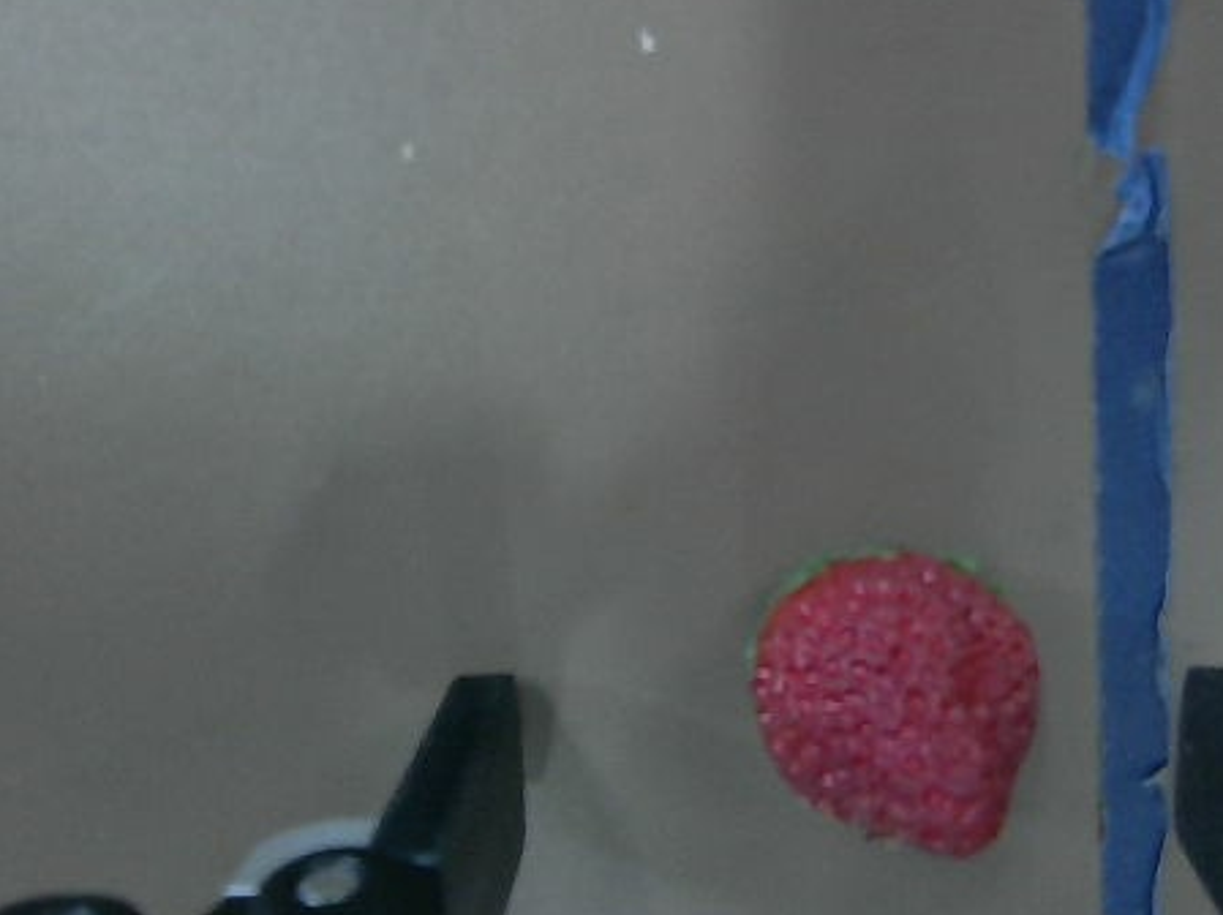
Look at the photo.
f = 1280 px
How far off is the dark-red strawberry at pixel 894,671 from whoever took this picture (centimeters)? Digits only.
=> 14.0
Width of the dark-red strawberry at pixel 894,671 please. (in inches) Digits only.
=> 1.3
